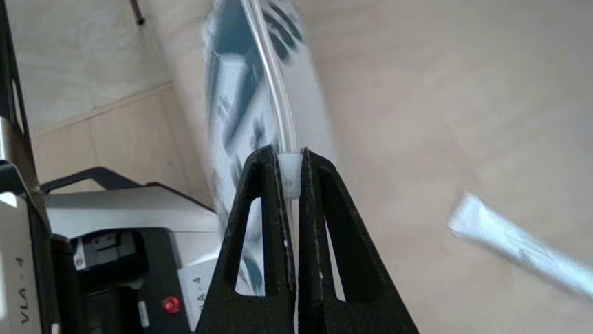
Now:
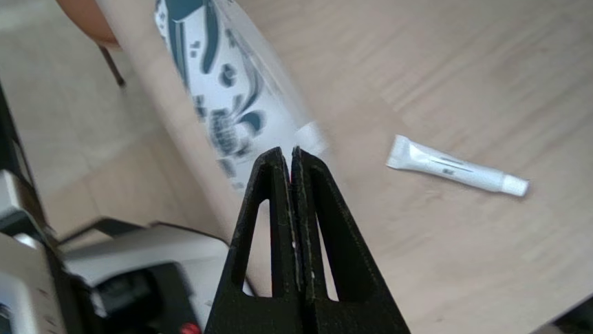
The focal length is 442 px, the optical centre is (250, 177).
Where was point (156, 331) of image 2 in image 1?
[137, 297]
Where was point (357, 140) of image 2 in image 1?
[416, 188]
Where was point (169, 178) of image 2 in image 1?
[174, 133]
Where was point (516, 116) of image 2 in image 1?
out of view
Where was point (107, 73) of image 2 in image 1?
[128, 10]
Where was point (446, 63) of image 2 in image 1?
[542, 111]
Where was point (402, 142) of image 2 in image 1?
[471, 203]
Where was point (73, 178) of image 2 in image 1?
[75, 115]
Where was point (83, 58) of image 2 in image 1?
out of view
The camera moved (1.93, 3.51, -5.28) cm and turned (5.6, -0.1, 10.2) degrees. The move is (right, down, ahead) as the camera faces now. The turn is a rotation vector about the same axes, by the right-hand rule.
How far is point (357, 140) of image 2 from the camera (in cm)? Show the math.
Match in image 1: (416, 188)
Lens distortion: small
Without the rotation = (416, 188) rotated by (-5.6, 0.1, -10.2) degrees = (421, 201)
Shift in x = 421 - 357 = 64 px
Pixels from centre = 421 - 250 = 171 px
Depth = (focal length * move right - pixels from centre * move ahead) / shift = (442 * 1.93 - 171 * (-5.28)) / 64 = (853.06 - (-902.88)) / 64 = 1755.94 / 64 = 27.4 cm
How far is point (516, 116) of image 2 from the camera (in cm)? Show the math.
Match in image 1: out of view, so can't triangulate
Depth ~ 25.3 cm
